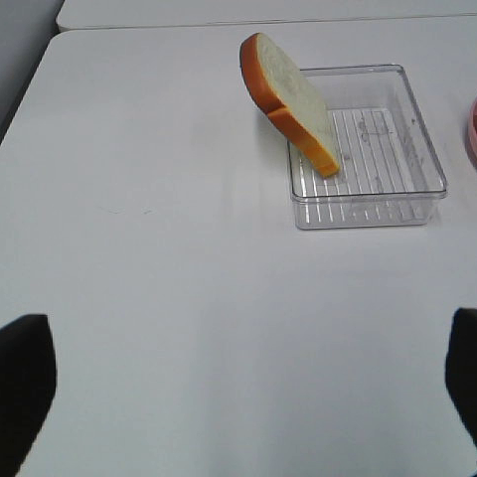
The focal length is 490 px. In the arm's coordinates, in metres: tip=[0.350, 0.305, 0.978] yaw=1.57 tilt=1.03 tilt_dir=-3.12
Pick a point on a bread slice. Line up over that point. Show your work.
Bread slice: at (275, 81)
Going straight down, the gripper lands: below the image
Offset right in the image ≈ 0.021 m
Offset up in the image ≈ 0.314 m
Image right, in the arm's axes = (cos(yaw), sin(yaw)) = (cos(1.57), sin(1.57)) = (0.001, 1.000)
Image up, in the arm's axes = (-sin(yaw), cos(yaw)) = (-1.000, 0.001)
Move = offset right × image right + offset up × image up = 0.021 × (0.001, 1.000) + 0.314 × (-1.000, 0.001) = (-0.314, 0.021) m
Target = tip + move = (0.350, 0.305) + (-0.314, 0.021) = (0.036, 0.326) m
Length of the move = √((-0.314)² + 0.021²) = 0.315 m
Lined up before moving (within 0.02 m)? 0.315 ≥ 0.02, so no
